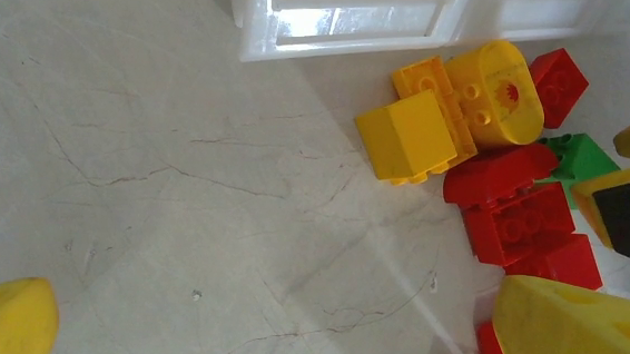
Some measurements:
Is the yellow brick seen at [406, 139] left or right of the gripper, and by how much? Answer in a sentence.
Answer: Compared with the fingertips, the yellow brick seen at [406, 139] sits off to the side by 68 mm right.
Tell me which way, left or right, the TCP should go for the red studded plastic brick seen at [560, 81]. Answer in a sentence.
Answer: Relative to the end effector, the red studded plastic brick seen at [560, 81] falls on the right.
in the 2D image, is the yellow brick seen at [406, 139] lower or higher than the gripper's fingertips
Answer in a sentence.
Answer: In the 2D image, the yellow brick seen at [406, 139] appears higher than the gripper's fingertips.
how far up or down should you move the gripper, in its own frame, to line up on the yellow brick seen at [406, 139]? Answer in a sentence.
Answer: The up/down move of the end effector in its own frame that lines it up with the yellow brick seen at [406, 139] is 26 mm down.
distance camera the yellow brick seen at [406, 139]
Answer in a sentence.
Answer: The camera sees the yellow brick seen at [406, 139] at a depth of 220 mm.
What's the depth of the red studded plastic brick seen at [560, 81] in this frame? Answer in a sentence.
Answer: From where the picture was taken, the red studded plastic brick seen at [560, 81] is about 284 mm away.
